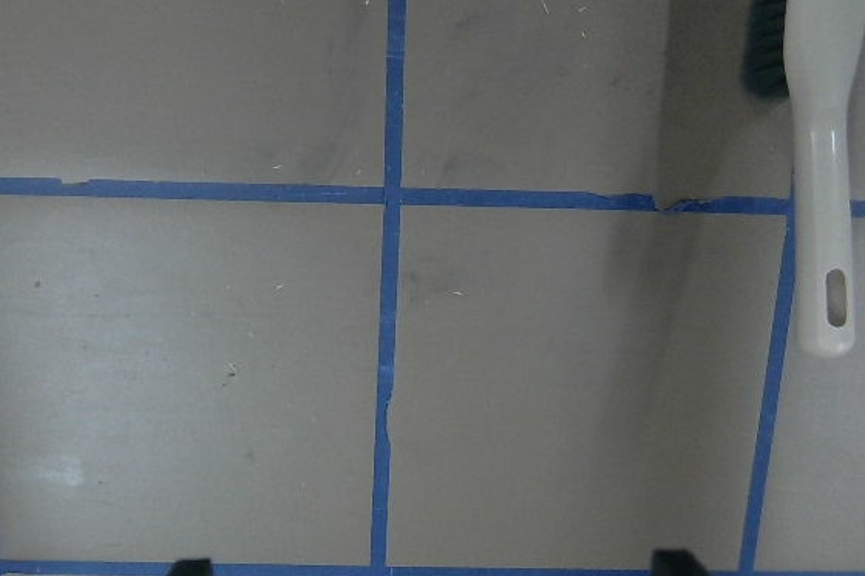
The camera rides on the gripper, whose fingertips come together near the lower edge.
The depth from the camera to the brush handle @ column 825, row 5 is 34.5 centimetres.
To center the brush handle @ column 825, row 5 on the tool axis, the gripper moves 20.5 centimetres right and 18.7 centimetres up.
